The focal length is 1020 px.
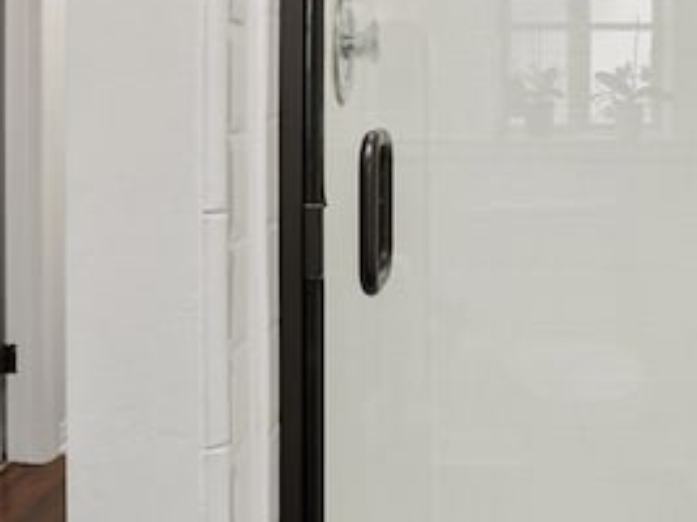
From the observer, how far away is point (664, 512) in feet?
5.69

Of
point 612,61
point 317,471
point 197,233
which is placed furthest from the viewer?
point 612,61

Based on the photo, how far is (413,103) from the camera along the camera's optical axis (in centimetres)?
155

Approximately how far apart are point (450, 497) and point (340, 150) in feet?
2.58

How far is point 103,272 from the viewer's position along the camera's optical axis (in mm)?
885

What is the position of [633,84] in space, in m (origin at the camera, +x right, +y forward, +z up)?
(0.49, 1.69, 0.30)

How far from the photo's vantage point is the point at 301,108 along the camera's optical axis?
981 mm

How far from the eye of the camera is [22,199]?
335cm

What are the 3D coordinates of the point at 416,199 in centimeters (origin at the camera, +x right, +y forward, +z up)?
(11, 160, 10)

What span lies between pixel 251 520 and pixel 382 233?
17.6 inches

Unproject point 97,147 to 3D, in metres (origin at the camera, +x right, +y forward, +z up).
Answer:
(-0.21, 0.87, 0.10)

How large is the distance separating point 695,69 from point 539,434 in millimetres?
679

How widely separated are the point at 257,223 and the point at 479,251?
2.68ft

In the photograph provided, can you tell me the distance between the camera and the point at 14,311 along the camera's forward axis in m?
3.42

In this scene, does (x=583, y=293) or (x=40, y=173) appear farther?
(x=40, y=173)

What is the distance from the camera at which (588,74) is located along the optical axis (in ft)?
5.53

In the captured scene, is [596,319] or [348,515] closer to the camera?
[348,515]

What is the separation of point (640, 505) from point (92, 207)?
47.3 inches

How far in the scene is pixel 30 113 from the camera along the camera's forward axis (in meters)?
3.34

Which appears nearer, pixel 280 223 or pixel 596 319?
pixel 280 223

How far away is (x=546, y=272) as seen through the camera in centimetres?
174

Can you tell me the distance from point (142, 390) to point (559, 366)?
102 centimetres

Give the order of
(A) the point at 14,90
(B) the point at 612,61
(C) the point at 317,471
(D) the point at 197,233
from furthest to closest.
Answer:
(A) the point at 14,90
(B) the point at 612,61
(C) the point at 317,471
(D) the point at 197,233
